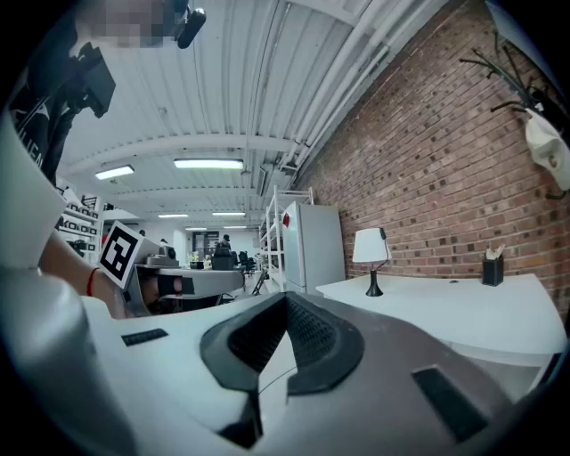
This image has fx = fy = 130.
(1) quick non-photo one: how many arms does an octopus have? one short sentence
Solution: An octopus has eight arms.
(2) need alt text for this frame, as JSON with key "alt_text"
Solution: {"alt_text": "Fisheye view over a gripper in a workshop-like room, with a white table, a small lamp and a brick wall on the right"}
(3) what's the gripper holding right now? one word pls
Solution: Nothing
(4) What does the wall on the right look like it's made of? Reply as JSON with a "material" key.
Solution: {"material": "brick"}
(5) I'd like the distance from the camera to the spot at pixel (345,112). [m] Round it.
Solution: 1.3 m
